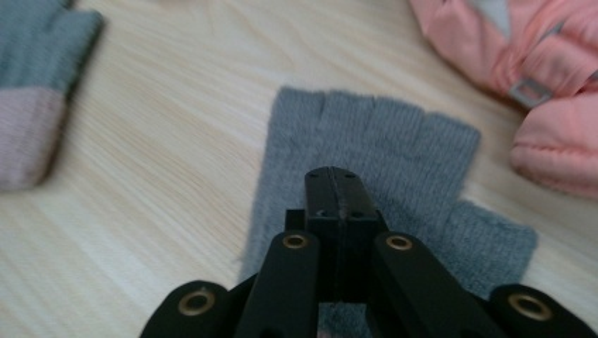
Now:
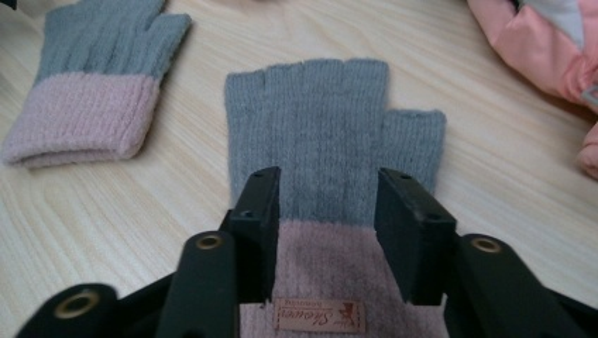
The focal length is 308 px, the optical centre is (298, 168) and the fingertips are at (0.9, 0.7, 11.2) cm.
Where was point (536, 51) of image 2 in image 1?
[466, 42]
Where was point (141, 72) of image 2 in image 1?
[40, 85]
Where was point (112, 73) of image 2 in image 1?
[5, 88]
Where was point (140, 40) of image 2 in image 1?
[38, 44]
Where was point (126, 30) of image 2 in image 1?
[21, 32]
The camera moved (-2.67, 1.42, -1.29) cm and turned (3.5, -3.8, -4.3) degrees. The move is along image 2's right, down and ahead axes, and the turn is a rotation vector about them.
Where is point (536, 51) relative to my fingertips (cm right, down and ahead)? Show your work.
Same point in image 1: (466, 42)
Lens distortion: small
Without the rotation = (466, 42) rotated by (-3.5, 3.8, 4.3) degrees = (498, 73)
Disparity in x = 498 − 536 = -38 px
Pixels from centre = 498 − 298 = 200 px
Depth = (focal length × move right − pixels from centre × move ahead) / disparity = (308 × (-2.67) − 200 × (-1.29)) / (-38) = (-822.36 − (-258)) / (-38) = -564.36 / (-38) = 14.9 cm
Right of the camera ≈ 11.7 cm
Down from the camera ≈ -5.7 cm
From the fingertips = (right, down, depth) − fingertips = (11.7, -5.7, 14.9) − (0.9, 0.7, 11.2) = (10.8, -6.4, 3.7) cm
Between the fingers? no
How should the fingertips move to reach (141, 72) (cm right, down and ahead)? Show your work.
Same point in image 1: (40, 85)
Lens distortion: small
Without the rotation = (40, 85) rotated by (-3.5, 3.8, 4.3) degrees = (82, 91)
Disparity in x = 82 − 141 = -59 px
Pixels from centre = 82 − 298 = -216 px
Depth = (focal length × move right − pixels from centre × move ahead) / disparity = (308 × (-2.67) − (-216) × (-1.29)) / (-59) = (-822.36 − 278.64) / (-59) = -1101 / (-59) = 18.7 cm
Right of the camera ≈ -9.7 cm
Down from the camera ≈ -5.9 cm
From the fingertips = (right, down, depth) − fingertips = (-9.7, -5.9, 18.7) − (0.9, 0.7, 11.2) = (-10.6, -6.6, 7.5) cm
Between the fingers? no
